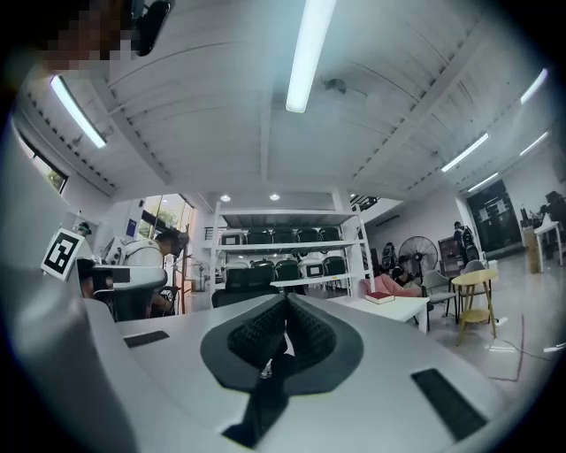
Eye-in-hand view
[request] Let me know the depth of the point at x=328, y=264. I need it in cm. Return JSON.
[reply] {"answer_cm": 184.6}
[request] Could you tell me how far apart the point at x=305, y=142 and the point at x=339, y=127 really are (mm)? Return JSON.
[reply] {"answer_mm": 592}
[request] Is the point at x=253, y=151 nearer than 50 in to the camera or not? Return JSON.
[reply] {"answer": false}
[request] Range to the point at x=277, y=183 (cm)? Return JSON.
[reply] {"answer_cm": 271.9}
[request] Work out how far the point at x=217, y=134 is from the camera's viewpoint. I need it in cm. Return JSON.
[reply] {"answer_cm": 171.4}
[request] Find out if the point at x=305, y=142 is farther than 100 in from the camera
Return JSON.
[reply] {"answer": false}
